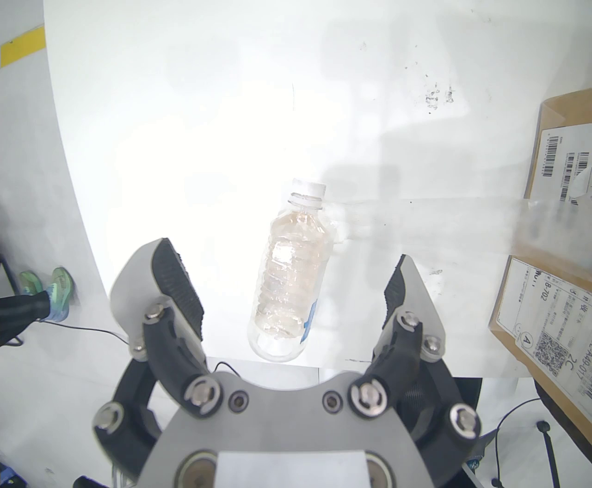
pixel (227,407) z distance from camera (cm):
5.5
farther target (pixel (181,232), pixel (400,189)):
pixel (181,232)
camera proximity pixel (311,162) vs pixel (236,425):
pixel (236,425)
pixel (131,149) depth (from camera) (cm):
23.9
